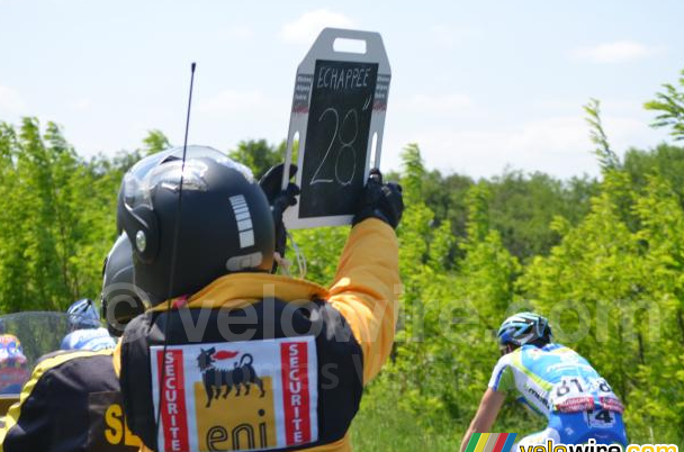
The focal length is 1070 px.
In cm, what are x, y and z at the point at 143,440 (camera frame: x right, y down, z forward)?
(-48, 52, 262)

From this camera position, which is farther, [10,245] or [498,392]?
[10,245]

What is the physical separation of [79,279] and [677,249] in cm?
1315

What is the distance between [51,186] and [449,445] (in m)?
11.6

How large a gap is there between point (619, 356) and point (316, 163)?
9.78 metres

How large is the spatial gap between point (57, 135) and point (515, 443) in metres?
15.7

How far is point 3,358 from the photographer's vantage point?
4397 millimetres

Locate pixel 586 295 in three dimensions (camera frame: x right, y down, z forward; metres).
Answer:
(2.95, 0.84, 12.81)

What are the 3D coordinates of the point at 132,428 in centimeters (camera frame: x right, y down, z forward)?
(-51, 50, 264)

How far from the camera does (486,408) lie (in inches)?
302

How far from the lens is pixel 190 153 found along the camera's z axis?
2.95 m

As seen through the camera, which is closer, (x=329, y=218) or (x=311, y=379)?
(x=311, y=379)

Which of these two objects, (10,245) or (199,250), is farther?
(10,245)

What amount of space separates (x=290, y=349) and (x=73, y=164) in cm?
1957

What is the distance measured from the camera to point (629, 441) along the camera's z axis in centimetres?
1195

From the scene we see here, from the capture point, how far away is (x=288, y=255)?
1718 cm

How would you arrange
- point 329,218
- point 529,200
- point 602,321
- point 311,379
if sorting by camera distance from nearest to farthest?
1. point 311,379
2. point 329,218
3. point 602,321
4. point 529,200

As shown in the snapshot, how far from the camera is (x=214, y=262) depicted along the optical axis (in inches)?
108

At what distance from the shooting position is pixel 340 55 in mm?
3643

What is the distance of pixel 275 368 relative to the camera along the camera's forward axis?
263 centimetres

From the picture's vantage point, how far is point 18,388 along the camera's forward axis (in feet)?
14.4

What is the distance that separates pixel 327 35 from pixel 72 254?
724 inches

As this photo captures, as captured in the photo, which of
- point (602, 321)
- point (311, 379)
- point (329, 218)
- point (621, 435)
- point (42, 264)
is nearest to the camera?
point (311, 379)
